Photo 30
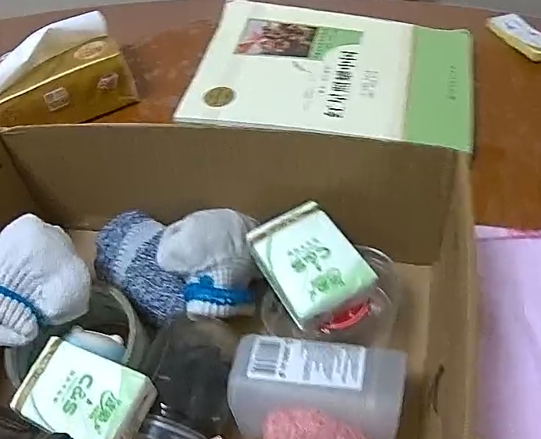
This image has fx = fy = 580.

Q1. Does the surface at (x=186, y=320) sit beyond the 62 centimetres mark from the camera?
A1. No

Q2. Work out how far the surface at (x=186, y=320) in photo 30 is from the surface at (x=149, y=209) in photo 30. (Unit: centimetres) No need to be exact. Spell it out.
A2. Eight centimetres

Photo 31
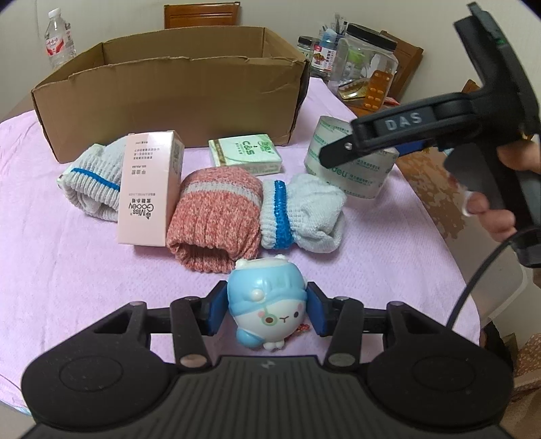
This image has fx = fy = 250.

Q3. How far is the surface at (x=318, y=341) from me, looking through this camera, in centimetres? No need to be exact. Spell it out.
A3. Fifteen centimetres

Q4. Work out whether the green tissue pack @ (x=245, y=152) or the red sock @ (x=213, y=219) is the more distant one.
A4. The green tissue pack

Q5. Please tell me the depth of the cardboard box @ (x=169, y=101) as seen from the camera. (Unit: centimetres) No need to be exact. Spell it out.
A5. Twenty centimetres

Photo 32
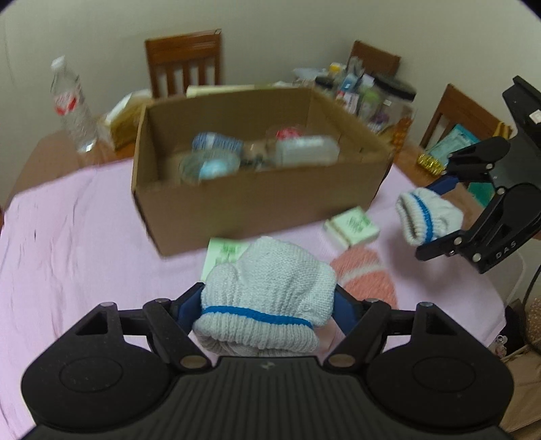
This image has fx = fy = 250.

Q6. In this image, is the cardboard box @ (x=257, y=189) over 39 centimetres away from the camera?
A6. No

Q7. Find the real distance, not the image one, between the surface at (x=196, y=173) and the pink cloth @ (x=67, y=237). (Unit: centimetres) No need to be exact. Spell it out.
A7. Twenty-one centimetres

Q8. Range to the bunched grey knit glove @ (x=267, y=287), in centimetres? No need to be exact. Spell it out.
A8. Twelve centimetres

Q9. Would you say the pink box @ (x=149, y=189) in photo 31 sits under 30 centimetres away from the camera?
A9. Yes

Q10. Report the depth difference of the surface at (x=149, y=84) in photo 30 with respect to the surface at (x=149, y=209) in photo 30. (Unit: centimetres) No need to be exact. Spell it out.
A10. Sixteen centimetres

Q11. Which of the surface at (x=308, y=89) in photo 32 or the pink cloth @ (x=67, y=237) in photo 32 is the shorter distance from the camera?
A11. The pink cloth @ (x=67, y=237) in photo 32

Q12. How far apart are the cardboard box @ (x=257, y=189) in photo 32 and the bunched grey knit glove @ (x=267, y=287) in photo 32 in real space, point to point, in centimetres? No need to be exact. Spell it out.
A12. Thirteen centimetres

